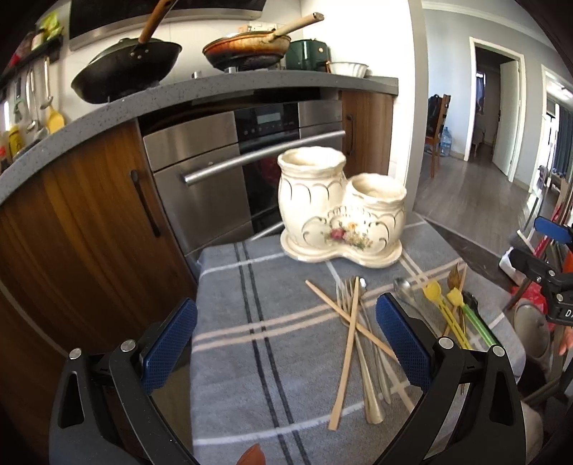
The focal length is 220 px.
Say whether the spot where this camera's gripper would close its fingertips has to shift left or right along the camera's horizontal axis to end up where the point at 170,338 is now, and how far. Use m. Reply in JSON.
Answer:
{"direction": "left", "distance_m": 0.048}

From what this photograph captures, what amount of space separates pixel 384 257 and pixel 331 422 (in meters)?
0.222

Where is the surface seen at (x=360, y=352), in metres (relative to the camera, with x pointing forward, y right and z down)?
(0.205, 0.080, 0.125)

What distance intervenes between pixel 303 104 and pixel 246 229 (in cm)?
37.1

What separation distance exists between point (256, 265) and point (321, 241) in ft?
0.351

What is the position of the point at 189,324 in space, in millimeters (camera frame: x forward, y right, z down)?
(95, -47, 43)

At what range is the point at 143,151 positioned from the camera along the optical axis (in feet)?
1.049

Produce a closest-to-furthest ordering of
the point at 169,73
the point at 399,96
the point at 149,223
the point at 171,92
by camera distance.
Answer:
1. the point at 171,92
2. the point at 149,223
3. the point at 169,73
4. the point at 399,96

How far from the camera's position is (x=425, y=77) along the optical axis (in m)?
0.733

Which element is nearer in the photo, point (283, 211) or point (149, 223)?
point (283, 211)

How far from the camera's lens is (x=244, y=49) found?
0.489 metres

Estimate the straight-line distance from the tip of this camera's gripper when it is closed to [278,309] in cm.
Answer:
14.6

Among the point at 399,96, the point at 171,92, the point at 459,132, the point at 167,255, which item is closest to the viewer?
the point at 171,92

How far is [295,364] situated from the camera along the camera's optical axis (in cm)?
20.4

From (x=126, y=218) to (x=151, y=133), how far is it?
168 mm

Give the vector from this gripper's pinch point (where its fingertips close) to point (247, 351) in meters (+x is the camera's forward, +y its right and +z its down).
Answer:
(0.089, -0.043, 0.093)

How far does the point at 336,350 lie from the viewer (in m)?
0.213

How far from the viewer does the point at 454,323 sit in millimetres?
195

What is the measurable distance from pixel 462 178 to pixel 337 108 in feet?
7.099

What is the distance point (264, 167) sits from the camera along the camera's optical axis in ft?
1.738

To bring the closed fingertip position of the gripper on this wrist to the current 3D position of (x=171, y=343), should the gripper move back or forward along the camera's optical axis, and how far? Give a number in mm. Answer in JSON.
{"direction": "back", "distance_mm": 55}

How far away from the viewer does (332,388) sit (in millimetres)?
179

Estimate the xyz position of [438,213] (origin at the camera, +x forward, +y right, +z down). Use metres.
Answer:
(1.292, 1.074, -0.166)

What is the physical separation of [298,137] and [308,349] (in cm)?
51.8

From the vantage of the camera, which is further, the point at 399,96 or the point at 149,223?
the point at 399,96

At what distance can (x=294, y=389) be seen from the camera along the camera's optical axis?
0.181 meters

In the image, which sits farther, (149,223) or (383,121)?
(383,121)
